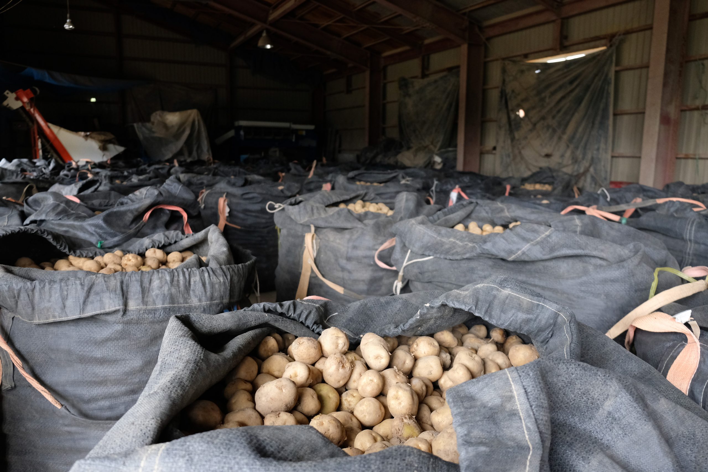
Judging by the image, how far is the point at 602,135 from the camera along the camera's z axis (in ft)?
18.9

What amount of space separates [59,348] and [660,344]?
1.45 m

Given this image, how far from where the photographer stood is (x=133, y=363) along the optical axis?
1247mm

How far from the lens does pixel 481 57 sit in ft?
24.1

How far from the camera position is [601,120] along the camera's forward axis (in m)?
5.75

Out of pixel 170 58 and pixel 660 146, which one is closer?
pixel 660 146

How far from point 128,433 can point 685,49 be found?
602 centimetres

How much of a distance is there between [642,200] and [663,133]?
2.81 m

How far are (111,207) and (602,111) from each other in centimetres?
542

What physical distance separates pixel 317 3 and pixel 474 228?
23.2ft

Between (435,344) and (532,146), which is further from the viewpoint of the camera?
(532,146)

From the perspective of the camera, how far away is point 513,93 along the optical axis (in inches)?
266

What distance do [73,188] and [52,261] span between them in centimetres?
121

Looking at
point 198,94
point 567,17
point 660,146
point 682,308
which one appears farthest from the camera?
point 198,94

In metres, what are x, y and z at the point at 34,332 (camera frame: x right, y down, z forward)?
(-0.79, 0.24, 1.22)

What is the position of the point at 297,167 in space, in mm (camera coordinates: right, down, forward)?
(-620, -752, 5395)

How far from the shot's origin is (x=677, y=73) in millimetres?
4984

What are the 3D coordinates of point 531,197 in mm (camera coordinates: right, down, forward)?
(1321, -290, 3660)

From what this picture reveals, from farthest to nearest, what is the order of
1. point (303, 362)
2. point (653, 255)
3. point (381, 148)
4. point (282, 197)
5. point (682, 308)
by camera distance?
point (381, 148) → point (282, 197) → point (653, 255) → point (682, 308) → point (303, 362)

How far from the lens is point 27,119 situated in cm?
684

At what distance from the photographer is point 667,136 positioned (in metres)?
5.10

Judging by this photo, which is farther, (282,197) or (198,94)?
(198,94)

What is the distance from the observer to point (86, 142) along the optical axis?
7227mm
